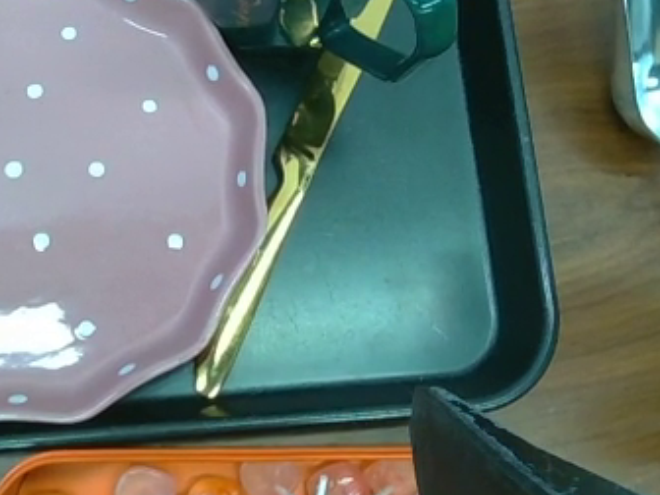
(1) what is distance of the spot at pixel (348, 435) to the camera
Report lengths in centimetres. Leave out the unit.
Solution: 30.5
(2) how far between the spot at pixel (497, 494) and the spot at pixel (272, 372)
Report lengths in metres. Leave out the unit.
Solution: 0.207
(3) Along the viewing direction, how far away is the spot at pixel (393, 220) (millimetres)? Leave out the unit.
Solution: 330
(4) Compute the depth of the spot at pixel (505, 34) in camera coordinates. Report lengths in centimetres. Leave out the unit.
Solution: 33.3
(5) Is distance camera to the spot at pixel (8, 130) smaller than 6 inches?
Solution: Nope.
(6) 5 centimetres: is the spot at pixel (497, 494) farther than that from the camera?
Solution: Yep.
